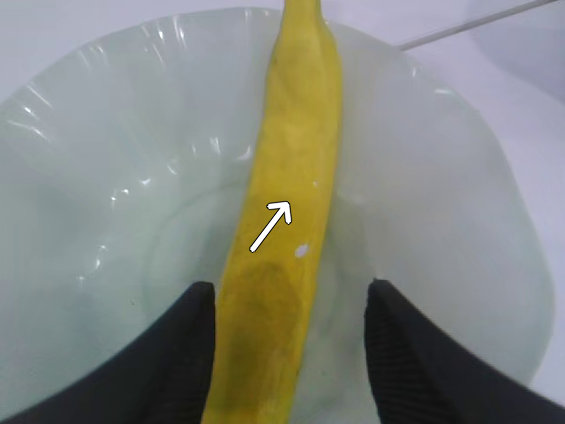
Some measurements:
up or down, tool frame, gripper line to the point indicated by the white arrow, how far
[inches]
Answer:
0.3 inches up
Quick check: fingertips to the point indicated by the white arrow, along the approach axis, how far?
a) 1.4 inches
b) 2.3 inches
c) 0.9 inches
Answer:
b
